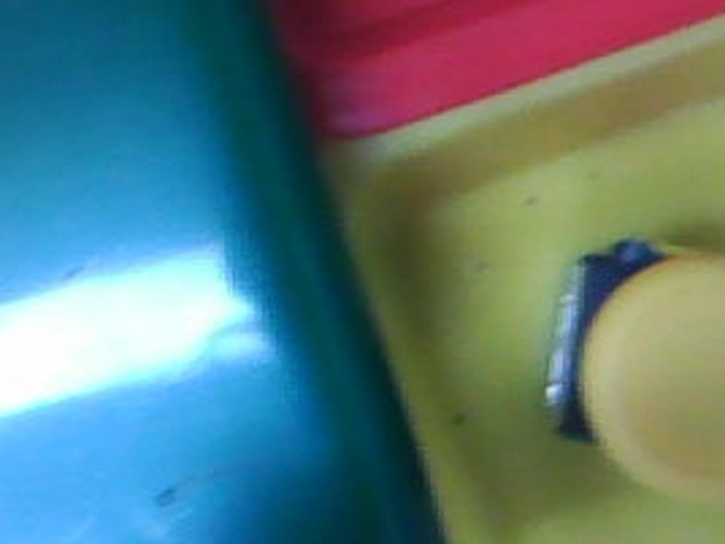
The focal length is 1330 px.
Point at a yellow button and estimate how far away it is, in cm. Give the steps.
Position in the image: (707, 361)
Edges: (706, 255), (706, 499)
Size in pixels = 499 - 255 = 244 px
True size ~ 3.7 cm
Distance = focal length * true size / size in pixels = 1330 * 3.7 / 244 = 20.2 cm
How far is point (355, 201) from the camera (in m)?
0.251
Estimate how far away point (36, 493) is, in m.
0.213
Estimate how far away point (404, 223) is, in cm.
27.4
